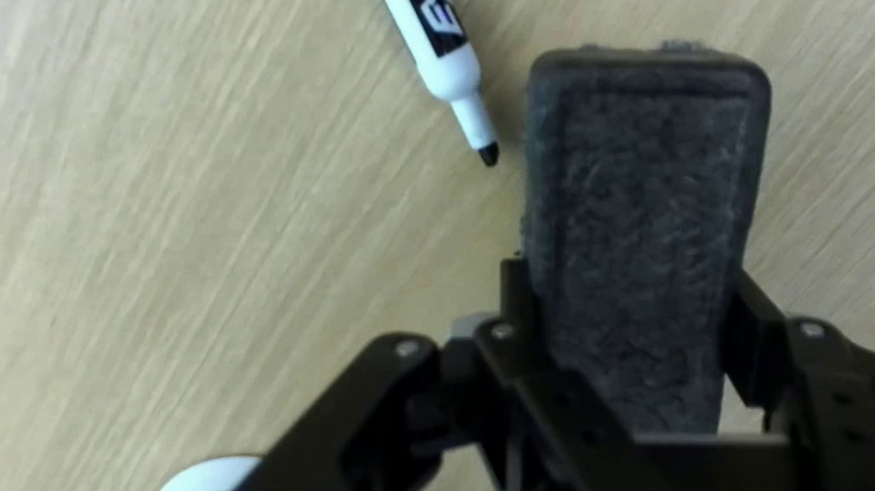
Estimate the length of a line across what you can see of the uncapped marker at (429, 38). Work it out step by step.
Physical span ≈ 1.6 cm
Opposite edges: (407, 49), (461, 23)
Span in pixels = √((461 - 407)² + (49 - 23)²) = 60 px
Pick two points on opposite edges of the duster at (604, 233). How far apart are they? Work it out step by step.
Physical span ≈ 5.1 cm
Opposite edges: (520, 229), (745, 242)
Span in pixels = √((745 - 520)² + (242 - 229)²) = 225 px
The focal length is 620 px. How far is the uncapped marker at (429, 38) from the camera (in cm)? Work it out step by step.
Distance from the camera = focal length × physical span / span in pixels = 620 × 1.6 / 60 = 16.5 cm
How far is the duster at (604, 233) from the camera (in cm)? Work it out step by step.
Distance from the camera = focal length × physical span / span in pixels = 620 × 5.1 / 225 = 14.1 cm
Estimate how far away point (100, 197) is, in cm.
20.4
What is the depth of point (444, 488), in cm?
26.0
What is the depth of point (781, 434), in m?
0.108
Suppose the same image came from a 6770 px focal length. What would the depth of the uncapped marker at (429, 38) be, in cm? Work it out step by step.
Distance from the camera = focal length × physical span / span in pixels = 6770 × 1.6 / 60 = 180.5 cm
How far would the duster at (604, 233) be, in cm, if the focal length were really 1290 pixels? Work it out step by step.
Distance from the camera = focal length × physical span / span in pixels = 1290 × 5.1 / 225 = 29.2 cm
